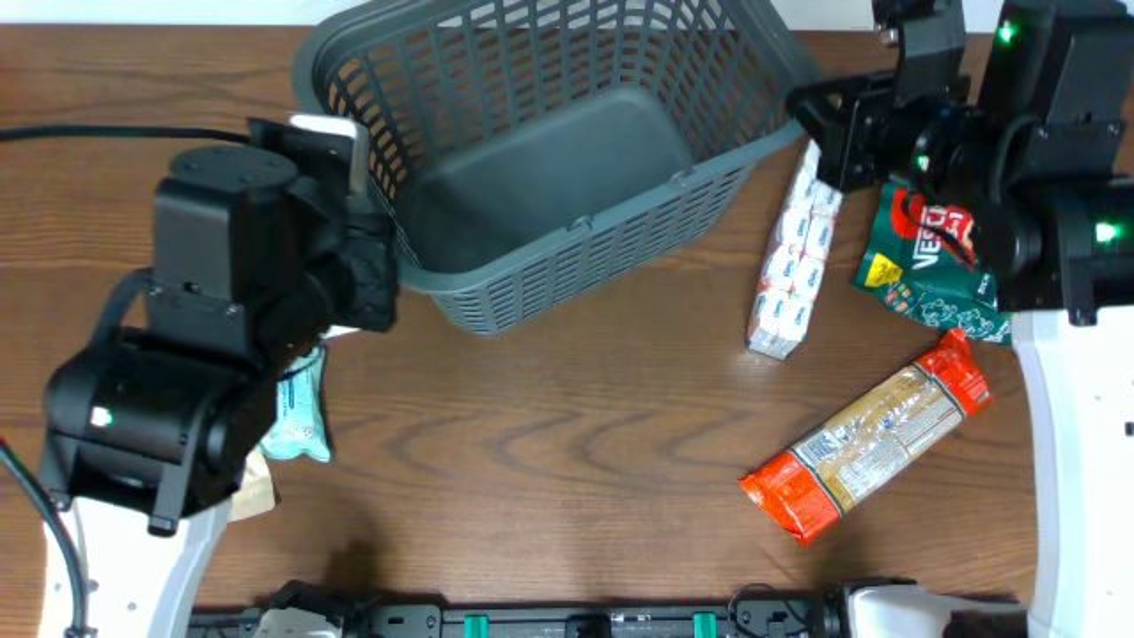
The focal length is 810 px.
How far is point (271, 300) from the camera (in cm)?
43.0
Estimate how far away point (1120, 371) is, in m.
0.382
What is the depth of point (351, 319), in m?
0.519
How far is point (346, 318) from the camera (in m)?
0.519
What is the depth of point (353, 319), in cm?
51.9
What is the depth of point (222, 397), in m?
0.362
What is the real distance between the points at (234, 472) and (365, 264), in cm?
15.6
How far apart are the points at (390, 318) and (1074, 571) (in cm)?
40.1
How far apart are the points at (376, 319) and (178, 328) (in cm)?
14.2
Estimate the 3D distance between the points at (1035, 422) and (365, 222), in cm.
39.8
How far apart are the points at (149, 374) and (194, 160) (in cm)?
10.6
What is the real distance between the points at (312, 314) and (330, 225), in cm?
6.8
